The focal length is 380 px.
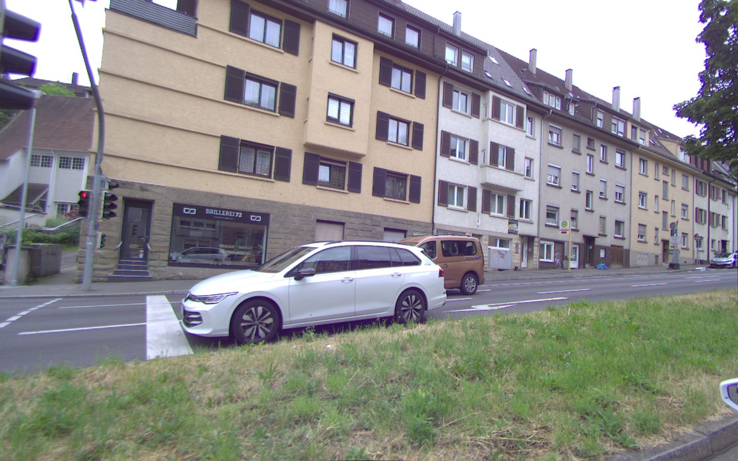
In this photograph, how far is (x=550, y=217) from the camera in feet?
94.9

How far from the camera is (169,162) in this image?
15.5 m

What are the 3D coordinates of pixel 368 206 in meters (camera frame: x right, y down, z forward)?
(-0.18, -1.37, 20.21)

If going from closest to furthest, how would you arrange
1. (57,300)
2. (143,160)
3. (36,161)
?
(57,300), (143,160), (36,161)

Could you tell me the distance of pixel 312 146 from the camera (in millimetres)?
18722

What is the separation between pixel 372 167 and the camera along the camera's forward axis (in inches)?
808

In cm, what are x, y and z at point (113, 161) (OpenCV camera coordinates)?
(-990, -264, 1452)

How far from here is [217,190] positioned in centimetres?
1634

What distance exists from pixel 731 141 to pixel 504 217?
49.7 ft

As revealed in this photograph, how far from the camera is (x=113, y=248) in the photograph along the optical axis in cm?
1447

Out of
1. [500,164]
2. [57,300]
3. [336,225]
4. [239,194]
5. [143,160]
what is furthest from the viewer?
[500,164]

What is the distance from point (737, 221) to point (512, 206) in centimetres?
4526

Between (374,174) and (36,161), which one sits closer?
(374,174)

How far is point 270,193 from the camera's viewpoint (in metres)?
17.6

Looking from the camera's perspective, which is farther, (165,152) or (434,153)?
(434,153)

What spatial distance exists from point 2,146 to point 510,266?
48585 millimetres

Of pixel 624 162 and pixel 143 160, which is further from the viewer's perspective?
pixel 624 162

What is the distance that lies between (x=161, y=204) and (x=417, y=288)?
12.8 m

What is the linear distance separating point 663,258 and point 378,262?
140 ft

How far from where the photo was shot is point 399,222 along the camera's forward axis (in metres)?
21.2

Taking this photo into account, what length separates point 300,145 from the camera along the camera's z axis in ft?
60.4

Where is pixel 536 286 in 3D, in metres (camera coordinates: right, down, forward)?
(5.77, 1.79, 13.23)

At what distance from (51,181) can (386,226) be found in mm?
37968
